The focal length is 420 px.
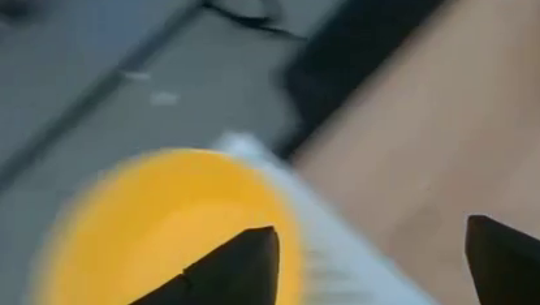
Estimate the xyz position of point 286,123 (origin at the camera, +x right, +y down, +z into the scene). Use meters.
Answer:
(0.062, -0.098, 1.434)

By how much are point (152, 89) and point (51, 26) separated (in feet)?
2.130

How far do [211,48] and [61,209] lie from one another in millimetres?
768

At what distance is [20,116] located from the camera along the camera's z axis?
5.778ft

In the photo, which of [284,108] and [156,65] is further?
[156,65]

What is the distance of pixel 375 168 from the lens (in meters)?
0.379

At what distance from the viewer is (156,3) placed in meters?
1.855

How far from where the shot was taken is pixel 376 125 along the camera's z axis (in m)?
0.397

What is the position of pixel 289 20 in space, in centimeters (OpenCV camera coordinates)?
(8.0, -50.6, 162.7)

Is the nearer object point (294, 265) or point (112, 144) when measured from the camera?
point (294, 265)

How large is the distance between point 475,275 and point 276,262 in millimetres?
48

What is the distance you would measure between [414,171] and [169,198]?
226mm

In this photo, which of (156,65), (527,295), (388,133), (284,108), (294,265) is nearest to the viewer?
(527,295)

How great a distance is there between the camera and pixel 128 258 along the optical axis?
23.7cm

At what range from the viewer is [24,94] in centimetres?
181.0

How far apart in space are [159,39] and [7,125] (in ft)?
2.159

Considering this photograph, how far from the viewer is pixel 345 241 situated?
0.224 metres

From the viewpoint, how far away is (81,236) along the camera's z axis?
0.214 m

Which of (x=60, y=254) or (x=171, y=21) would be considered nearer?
(x=60, y=254)

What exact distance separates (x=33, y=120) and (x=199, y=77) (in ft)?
2.172

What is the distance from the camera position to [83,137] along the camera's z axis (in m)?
1.632

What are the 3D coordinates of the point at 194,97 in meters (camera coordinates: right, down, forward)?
(-0.266, -0.200, 1.588)

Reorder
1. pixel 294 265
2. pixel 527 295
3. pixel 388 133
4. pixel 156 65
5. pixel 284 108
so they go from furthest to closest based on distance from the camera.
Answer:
pixel 156 65
pixel 284 108
pixel 388 133
pixel 294 265
pixel 527 295
